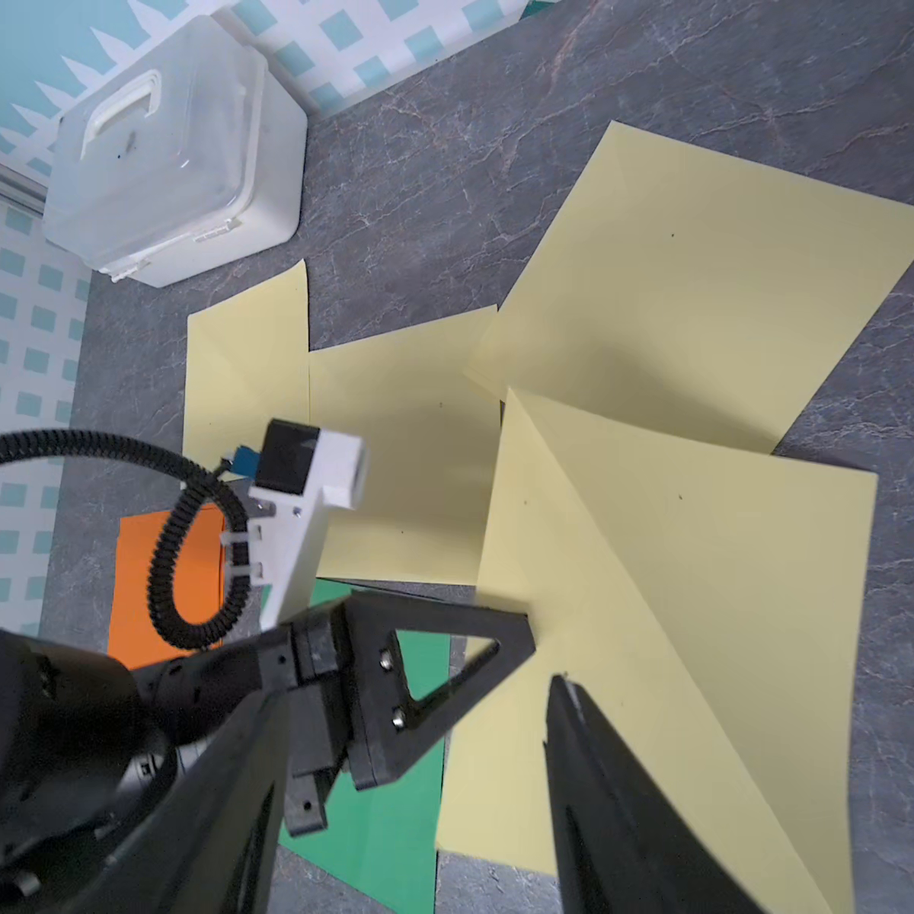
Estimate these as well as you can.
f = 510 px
If this photo were printed on thin paper, held up to a light and viewed from the back, on which side would the orange paper located at x=138, y=645 be: left or right? Right
If we cropped this photo down to only its left half, would the white plastic box located at x=178, y=150 still be in it? Yes
